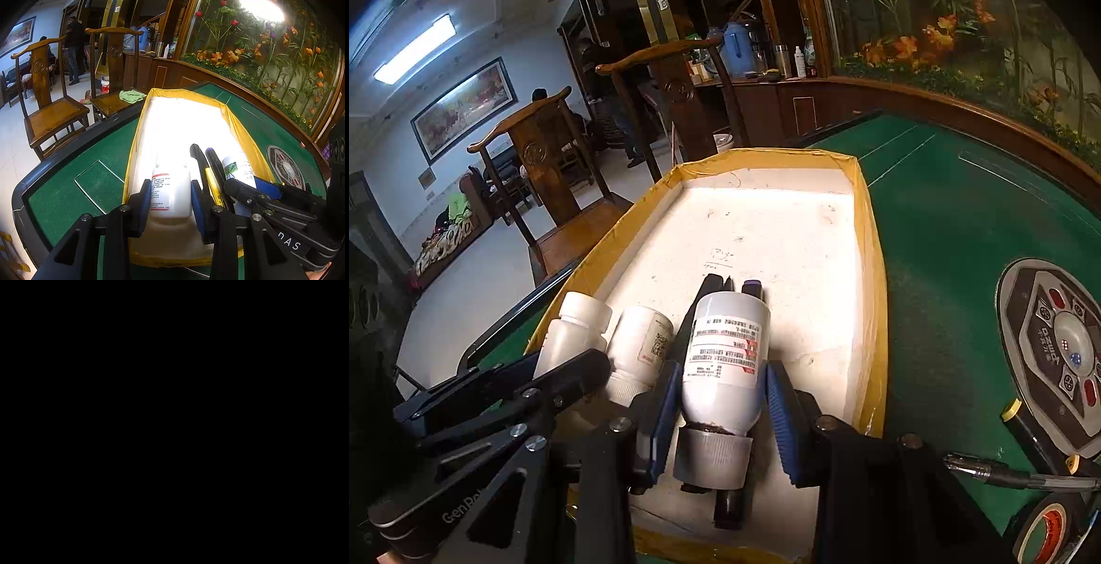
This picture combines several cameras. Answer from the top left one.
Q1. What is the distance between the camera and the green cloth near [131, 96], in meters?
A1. 0.877 m

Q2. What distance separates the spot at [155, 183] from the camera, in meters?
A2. 0.106 m

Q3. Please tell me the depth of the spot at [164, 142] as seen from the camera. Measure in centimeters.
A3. 20.1 cm

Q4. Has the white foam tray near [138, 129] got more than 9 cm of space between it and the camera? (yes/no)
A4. yes

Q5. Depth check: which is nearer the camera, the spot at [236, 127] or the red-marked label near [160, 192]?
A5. the red-marked label near [160, 192]

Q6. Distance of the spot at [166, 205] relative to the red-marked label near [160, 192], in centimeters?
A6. 1.1 cm

